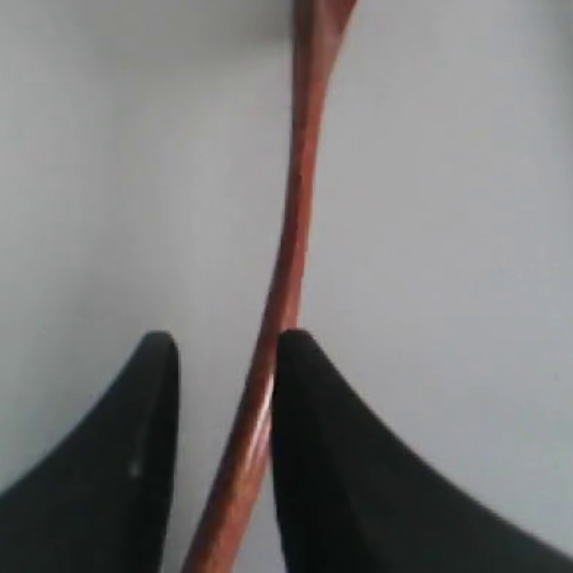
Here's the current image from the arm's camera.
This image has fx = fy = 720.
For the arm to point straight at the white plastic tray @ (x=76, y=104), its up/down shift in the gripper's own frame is 3 cm up.
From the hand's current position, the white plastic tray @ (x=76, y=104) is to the left.
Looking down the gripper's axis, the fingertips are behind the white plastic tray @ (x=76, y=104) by 8 cm.
